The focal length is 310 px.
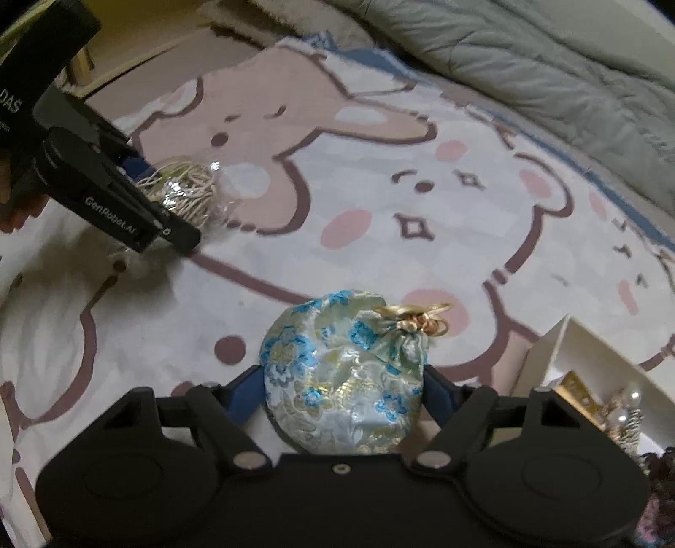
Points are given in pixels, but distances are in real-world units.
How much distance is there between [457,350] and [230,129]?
1.139 feet

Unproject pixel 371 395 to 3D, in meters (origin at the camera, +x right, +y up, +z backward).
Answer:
(0.011, -0.042, -0.123)

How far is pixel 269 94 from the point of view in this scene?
36.9cm

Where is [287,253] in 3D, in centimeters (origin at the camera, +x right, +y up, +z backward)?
(-4.3, 2.9, -23.1)

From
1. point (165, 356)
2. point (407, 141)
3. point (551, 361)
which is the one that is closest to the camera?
point (551, 361)

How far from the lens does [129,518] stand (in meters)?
0.032

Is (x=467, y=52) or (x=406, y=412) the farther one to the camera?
(x=467, y=52)

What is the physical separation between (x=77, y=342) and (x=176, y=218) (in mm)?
130

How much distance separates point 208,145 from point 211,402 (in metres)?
0.331

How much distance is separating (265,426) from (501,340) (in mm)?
169

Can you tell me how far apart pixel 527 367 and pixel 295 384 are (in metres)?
0.155

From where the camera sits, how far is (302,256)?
230 mm

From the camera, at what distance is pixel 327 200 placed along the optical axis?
26.3 cm

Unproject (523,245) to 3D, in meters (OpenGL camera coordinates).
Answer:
(0.163, 0.043, -0.251)

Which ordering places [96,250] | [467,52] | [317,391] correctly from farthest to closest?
[467,52] → [96,250] → [317,391]

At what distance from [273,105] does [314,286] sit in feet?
0.966

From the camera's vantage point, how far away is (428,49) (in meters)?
0.449

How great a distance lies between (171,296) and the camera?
0.206 metres

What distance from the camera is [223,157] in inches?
11.74

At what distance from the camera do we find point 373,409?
0.396ft

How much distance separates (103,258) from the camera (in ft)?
0.717

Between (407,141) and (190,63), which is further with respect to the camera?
(190,63)

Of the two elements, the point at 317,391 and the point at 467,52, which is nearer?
the point at 317,391
